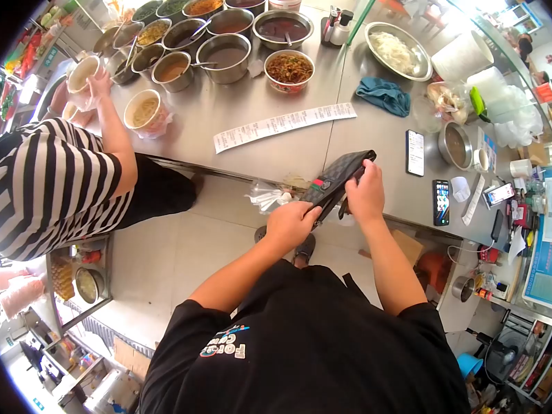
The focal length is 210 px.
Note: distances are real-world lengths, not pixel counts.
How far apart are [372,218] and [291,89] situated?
0.43 meters

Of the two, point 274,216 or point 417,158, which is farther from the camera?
point 417,158

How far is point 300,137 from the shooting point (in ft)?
1.92

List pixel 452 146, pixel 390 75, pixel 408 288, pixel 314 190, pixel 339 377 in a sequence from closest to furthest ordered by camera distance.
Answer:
pixel 339 377 < pixel 408 288 < pixel 314 190 < pixel 452 146 < pixel 390 75

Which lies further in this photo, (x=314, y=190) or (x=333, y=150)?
(x=333, y=150)

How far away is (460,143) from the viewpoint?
0.57 m

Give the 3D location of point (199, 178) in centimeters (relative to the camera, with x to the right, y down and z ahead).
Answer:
(-48.7, -18.2, 128.8)

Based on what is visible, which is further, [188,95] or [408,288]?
[188,95]

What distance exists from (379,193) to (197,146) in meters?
0.62

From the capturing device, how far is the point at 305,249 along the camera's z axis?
1.24 m

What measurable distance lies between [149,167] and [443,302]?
5.848 ft

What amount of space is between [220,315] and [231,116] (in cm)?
62.4

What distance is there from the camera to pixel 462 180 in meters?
0.56

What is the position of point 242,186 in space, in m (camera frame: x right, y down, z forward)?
(-0.219, -0.131, 1.365)

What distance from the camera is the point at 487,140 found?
60.8cm

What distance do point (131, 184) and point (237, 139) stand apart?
301mm

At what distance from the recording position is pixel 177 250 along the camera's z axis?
131.7cm

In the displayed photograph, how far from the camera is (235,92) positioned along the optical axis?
24.68 inches

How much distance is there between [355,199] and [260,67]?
1.561 ft

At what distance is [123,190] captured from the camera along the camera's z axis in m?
0.35

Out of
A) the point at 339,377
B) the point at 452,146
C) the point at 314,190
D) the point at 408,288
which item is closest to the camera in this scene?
the point at 339,377

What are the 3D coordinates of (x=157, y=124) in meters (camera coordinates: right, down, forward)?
(-0.340, -0.235, 0.506)

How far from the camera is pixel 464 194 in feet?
1.83
